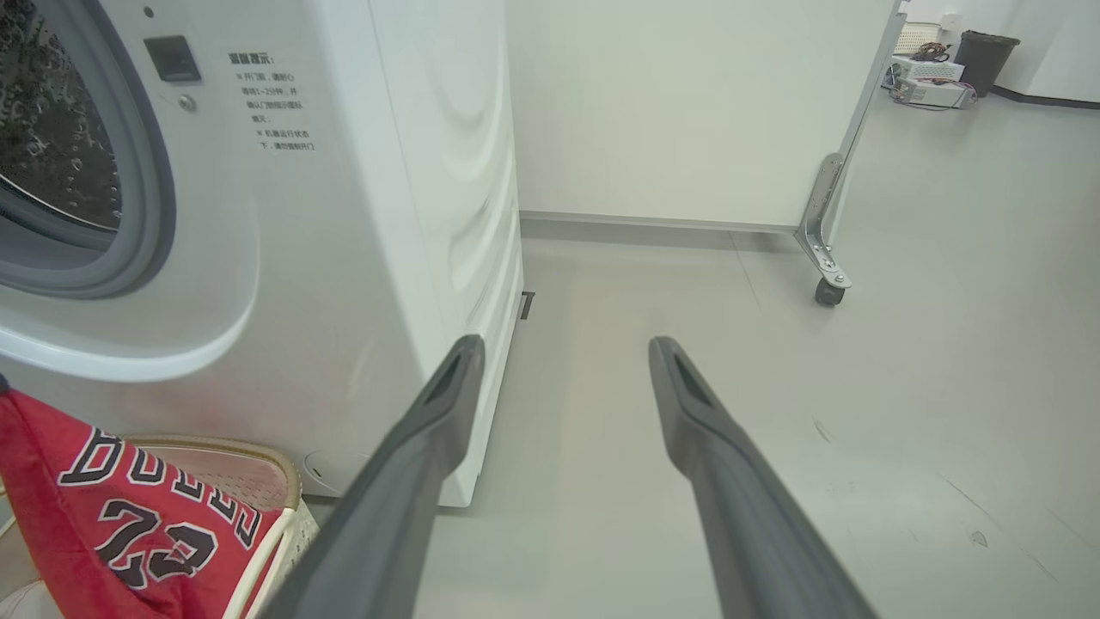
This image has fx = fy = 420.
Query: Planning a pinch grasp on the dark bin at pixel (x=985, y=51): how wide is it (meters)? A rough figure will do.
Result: 0.24 meters
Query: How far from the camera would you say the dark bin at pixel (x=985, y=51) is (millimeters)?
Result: 1974 millimeters
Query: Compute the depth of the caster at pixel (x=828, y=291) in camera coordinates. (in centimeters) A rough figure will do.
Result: 77 centimeters
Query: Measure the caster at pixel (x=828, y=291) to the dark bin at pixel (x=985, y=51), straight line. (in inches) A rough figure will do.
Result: 95 inches
